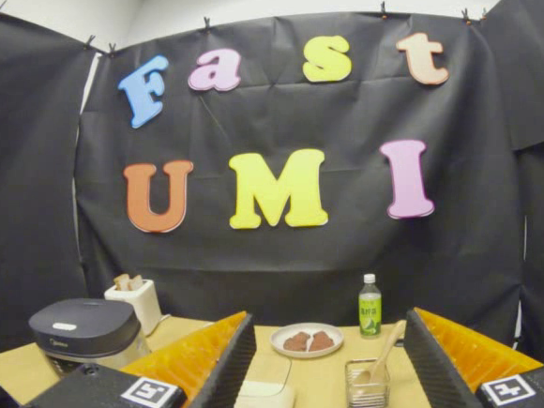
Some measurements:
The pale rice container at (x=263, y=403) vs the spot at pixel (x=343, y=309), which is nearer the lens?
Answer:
pale rice container at (x=263, y=403)
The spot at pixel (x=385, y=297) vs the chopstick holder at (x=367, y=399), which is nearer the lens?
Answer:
chopstick holder at (x=367, y=399)
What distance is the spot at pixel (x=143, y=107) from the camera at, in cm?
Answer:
114.4
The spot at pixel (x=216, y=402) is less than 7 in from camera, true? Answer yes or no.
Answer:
Yes.
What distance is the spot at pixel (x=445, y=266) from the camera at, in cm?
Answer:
89.0
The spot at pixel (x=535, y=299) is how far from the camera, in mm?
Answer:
682
